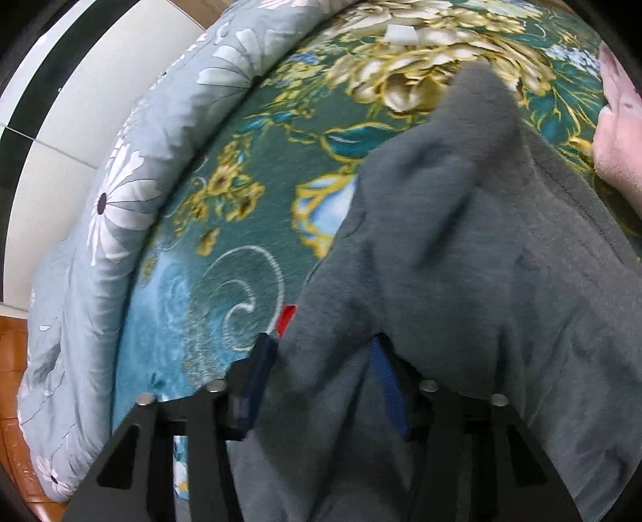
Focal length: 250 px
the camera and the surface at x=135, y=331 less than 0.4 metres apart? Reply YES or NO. YES
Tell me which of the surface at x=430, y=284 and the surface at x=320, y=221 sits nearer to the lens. The surface at x=430, y=284
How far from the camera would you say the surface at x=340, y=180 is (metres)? 0.158 metres
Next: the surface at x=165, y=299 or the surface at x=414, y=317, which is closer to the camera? The surface at x=414, y=317
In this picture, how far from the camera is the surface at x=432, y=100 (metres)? 0.134 metres
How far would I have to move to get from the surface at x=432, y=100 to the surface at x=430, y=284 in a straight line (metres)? 0.139 metres
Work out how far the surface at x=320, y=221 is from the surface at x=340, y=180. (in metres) 0.032 metres
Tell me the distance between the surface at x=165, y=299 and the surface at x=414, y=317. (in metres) 0.248 metres
